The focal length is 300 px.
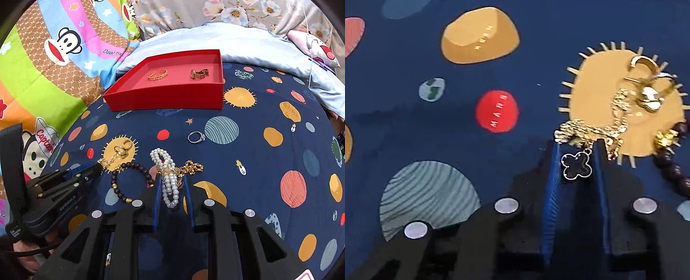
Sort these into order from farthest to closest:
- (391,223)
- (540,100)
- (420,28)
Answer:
(420,28) → (540,100) → (391,223)

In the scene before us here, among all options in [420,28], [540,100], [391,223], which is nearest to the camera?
[391,223]

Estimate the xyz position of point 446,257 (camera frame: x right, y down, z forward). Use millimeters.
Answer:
(-20, 33, 76)

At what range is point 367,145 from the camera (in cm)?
13.9

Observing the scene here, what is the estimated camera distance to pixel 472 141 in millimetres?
137

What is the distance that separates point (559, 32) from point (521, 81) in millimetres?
41

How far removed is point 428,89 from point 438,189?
0.054 meters

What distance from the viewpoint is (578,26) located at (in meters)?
0.164

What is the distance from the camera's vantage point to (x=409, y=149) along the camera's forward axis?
0.137 metres

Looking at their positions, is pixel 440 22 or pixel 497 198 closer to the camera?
pixel 497 198

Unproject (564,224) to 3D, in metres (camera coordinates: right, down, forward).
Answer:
(0.018, 0.036, 0.120)

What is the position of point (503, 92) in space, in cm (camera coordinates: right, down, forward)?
(-0.7, -2.3, 14.7)

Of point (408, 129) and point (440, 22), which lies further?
point (440, 22)

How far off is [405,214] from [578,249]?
7.4 centimetres

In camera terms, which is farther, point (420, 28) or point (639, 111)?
point (420, 28)

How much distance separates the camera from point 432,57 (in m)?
0.161

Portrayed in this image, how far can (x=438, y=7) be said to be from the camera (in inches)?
7.12

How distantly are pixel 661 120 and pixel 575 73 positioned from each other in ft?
0.166

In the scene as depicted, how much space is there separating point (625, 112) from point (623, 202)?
68mm

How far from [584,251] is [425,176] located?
75 millimetres

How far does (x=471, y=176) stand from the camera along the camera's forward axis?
0.131 metres

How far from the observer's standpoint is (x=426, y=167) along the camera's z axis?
0.133m

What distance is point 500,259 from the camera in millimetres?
72
